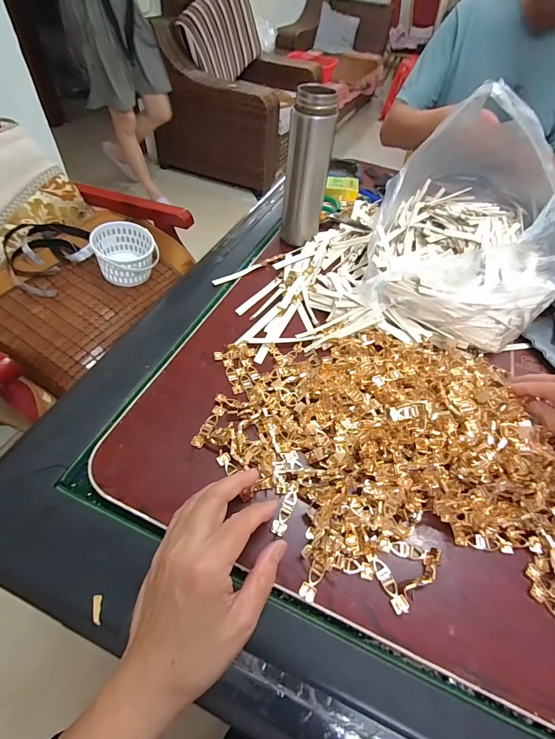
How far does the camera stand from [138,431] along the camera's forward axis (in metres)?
0.356

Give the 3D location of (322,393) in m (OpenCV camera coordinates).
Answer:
(0.049, 0.027, 0.382)

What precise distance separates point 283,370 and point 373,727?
301 mm

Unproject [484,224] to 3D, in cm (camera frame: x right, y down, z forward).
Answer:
(29.5, -20.7, 49.5)

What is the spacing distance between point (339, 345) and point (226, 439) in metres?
0.189

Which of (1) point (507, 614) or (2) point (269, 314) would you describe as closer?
(1) point (507, 614)

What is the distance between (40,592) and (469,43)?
1295mm

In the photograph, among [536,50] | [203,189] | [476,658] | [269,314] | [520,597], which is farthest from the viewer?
[203,189]

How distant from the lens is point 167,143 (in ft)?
7.395

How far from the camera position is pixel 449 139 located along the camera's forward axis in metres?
0.510

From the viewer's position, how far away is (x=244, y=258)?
562 mm

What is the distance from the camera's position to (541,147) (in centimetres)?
43.9

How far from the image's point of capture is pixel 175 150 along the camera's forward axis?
2.276 metres

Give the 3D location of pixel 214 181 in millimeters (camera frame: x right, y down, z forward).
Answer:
(-438, -1312, 2418)

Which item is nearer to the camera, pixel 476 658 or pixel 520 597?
pixel 476 658

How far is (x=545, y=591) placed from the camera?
0.295 m

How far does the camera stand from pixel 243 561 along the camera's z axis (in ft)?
0.942

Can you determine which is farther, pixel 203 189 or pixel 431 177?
pixel 203 189

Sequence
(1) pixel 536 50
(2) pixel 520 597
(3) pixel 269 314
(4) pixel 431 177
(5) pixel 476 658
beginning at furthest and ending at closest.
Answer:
(1) pixel 536 50 → (4) pixel 431 177 → (3) pixel 269 314 → (2) pixel 520 597 → (5) pixel 476 658

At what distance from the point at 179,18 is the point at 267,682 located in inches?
110.70

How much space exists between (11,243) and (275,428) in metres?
0.840

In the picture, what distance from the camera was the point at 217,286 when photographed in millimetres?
506

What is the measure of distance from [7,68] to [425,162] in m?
1.491
